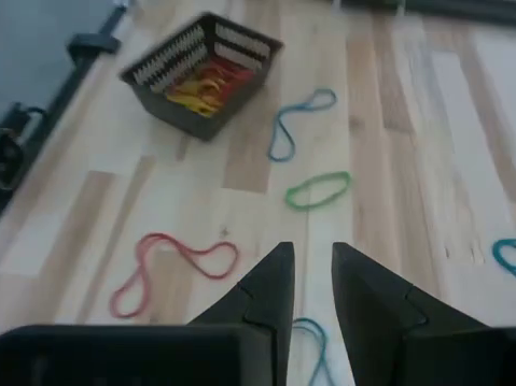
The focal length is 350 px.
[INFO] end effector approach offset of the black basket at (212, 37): 0.38 metres
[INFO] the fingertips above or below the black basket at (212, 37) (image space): below
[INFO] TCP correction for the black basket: left by 0.10 metres and up by 0.09 metres
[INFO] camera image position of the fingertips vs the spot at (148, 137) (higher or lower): lower
